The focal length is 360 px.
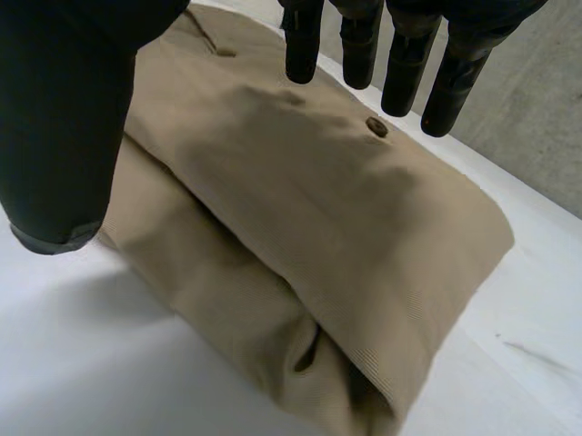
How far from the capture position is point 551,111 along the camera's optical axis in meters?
0.59

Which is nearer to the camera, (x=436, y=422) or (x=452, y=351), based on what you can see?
(x=436, y=422)

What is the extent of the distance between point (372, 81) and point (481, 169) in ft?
1.15

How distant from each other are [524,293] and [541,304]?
0.01 metres

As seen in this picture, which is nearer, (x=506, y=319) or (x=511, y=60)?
(x=506, y=319)

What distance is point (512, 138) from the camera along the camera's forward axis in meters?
0.63

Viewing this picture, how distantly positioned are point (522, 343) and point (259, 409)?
0.17 meters

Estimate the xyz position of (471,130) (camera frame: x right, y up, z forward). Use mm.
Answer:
(347, 160, 673)

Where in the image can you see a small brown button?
(377, 127)

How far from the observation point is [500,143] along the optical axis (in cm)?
64.3

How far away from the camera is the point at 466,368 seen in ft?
0.57

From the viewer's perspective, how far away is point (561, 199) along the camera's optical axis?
1.950ft

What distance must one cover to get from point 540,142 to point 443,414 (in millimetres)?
621

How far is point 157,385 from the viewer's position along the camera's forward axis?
11.4cm

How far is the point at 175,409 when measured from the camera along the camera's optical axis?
0.11 metres

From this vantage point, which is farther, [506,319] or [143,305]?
[506,319]

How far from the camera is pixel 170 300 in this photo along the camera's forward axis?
0.14 m

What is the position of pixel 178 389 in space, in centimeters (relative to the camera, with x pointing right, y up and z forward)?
(-3.5, -5.6, 11.5)
